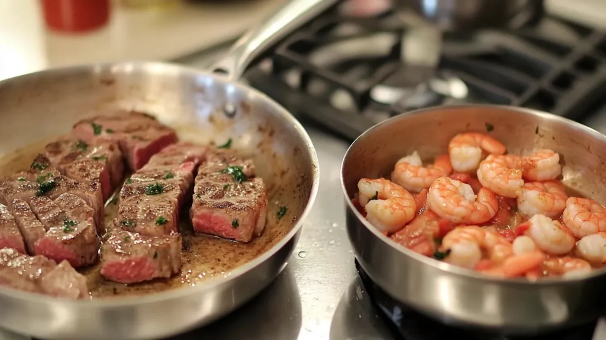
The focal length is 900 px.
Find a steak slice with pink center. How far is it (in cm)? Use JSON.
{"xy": [128, 134], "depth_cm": 72.2}
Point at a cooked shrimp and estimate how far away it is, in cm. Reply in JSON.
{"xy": [474, 245], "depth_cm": 54.4}
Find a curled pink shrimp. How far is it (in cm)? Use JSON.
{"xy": [461, 202], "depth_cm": 58.0}
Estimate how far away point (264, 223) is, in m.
0.654
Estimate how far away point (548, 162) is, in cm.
63.4
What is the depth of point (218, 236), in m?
0.641
